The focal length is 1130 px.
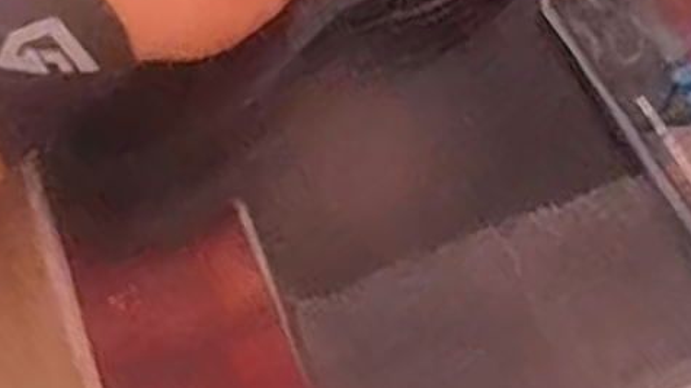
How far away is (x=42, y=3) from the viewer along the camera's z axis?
365 mm

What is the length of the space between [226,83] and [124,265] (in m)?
0.07

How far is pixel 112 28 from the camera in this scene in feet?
1.24

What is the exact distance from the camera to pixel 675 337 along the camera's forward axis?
37.3 cm

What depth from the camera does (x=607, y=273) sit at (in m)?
0.39

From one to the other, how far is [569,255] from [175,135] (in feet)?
0.47

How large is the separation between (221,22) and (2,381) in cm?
13.7

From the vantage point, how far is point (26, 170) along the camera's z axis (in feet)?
1.26

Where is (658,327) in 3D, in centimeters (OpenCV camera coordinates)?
(10.5, 4.5, 37.5)

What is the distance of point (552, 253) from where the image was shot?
15.35 inches

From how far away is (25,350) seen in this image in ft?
1.21

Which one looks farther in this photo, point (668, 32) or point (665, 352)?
point (668, 32)

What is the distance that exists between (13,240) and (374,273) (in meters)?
0.12

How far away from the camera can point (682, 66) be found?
1.341 ft

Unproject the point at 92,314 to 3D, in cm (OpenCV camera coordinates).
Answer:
(-8.5, 4.1, 39.1)

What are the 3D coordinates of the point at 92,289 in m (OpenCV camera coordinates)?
(-0.086, 0.033, 0.394)

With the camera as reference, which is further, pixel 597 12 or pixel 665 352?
pixel 597 12

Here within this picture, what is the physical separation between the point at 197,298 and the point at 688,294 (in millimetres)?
168

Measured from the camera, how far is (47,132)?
38.4 cm
